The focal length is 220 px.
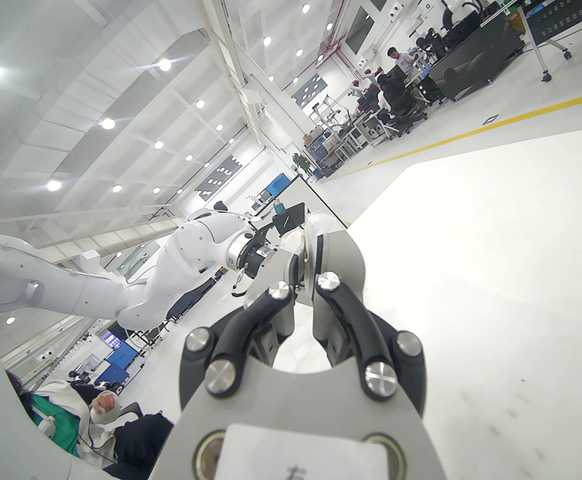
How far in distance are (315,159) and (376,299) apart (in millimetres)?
5497

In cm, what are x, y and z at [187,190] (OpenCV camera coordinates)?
(-284.1, -117.4, 571.7)

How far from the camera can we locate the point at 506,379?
15.2cm

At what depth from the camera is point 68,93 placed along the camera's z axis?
85.28 inches

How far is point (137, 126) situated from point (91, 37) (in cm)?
165.2

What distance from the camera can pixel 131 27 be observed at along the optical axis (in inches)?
83.40

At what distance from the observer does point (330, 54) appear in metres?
5.718

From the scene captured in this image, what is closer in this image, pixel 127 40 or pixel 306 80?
pixel 127 40

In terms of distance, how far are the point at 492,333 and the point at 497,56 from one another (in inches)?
173.38

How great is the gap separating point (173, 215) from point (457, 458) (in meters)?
6.774

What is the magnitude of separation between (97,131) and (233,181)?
3.022m

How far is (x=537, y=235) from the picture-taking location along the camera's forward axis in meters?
0.216

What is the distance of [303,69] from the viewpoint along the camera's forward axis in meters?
5.730

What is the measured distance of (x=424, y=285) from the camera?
0.283 meters

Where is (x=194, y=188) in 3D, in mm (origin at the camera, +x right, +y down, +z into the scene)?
(-2652, -1224, 5741)

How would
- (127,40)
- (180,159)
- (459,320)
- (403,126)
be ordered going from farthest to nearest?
(180,159)
(403,126)
(127,40)
(459,320)

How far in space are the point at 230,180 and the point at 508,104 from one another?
523.3 cm

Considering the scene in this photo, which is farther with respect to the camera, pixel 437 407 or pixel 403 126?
pixel 403 126

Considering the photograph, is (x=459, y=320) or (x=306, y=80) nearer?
(x=459, y=320)

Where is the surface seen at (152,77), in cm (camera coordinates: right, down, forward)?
(-202.4, -223.1, 290.6)

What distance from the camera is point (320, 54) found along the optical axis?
570.7 centimetres

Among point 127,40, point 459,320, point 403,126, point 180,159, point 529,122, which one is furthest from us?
point 180,159

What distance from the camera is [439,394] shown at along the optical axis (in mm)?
180
